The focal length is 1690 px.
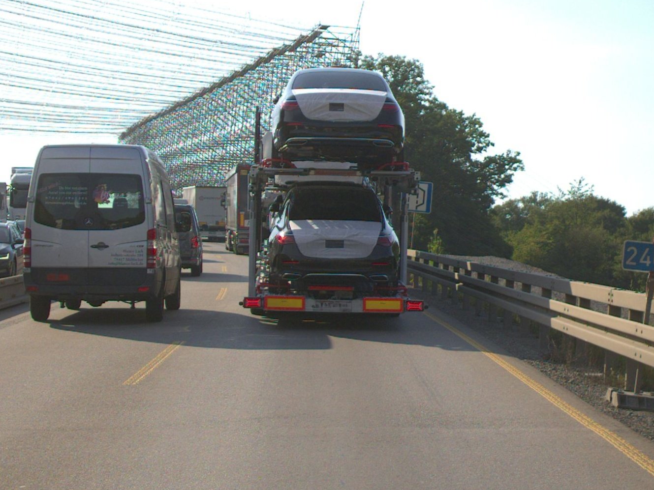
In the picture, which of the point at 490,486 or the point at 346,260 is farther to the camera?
the point at 346,260

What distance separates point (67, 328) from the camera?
2328cm

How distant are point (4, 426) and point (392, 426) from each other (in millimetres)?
2829

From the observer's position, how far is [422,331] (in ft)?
78.0

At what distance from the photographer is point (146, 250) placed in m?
24.0

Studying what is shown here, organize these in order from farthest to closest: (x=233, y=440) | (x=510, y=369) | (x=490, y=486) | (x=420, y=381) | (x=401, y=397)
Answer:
(x=510, y=369) > (x=420, y=381) > (x=401, y=397) > (x=233, y=440) > (x=490, y=486)

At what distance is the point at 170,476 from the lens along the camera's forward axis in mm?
9897

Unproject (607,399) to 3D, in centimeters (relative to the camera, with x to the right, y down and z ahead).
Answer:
(247, 136, 1482)

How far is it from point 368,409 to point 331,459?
112 inches

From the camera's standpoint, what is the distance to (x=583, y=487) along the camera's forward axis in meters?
9.51

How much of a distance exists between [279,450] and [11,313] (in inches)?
648

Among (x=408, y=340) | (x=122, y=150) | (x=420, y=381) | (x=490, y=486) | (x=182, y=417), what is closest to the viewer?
(x=490, y=486)

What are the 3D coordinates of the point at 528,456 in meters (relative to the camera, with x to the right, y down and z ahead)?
(1.30, 1.35, 10.84)

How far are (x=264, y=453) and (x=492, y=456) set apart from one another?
4.86 feet

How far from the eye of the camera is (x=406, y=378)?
16449 mm

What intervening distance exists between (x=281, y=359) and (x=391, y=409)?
5.12 meters

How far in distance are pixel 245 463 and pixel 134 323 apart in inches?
579

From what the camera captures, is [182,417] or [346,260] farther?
[346,260]

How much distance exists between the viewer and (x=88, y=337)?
70.2 feet

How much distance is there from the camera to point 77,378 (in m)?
16.1

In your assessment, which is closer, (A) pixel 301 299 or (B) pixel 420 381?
(B) pixel 420 381

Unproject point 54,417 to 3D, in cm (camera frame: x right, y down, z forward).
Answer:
(-208, 131, 1293)

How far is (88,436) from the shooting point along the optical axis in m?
11.8
